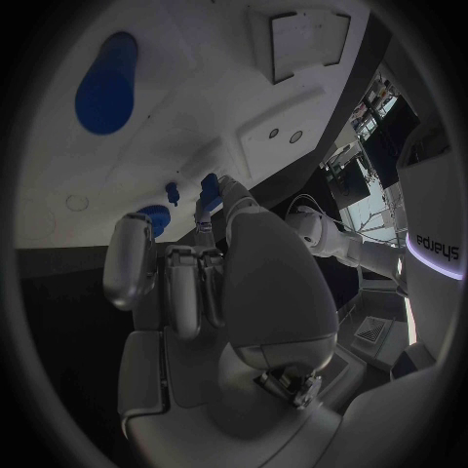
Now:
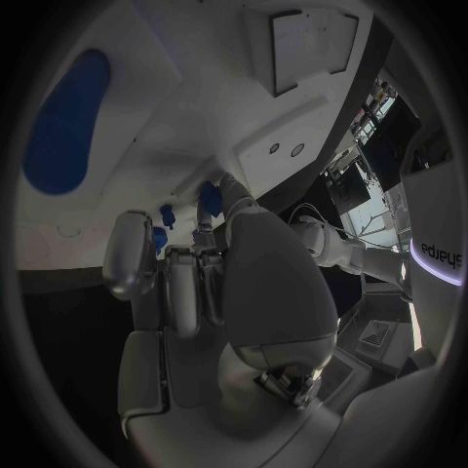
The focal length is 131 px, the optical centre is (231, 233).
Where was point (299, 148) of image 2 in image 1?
[298, 135]
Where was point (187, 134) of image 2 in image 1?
[195, 115]
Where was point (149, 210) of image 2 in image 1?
[155, 187]
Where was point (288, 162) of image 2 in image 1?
[287, 148]
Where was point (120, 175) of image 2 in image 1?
[132, 150]
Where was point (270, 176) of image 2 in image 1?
[270, 162]
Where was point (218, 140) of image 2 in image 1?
[222, 123]
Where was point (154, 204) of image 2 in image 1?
[160, 181]
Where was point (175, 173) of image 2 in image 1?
[181, 151]
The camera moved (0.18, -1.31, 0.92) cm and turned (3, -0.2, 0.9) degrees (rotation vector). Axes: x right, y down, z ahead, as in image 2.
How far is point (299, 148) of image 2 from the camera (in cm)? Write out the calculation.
Same point in image 1: (298, 135)
Lens distortion: too large to triangulate
Estimated depth ~ 14.9 cm
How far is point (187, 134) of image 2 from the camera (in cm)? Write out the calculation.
Same point in image 1: (195, 115)
Lens distortion: too large to triangulate
Estimated depth ~ 7.7 cm
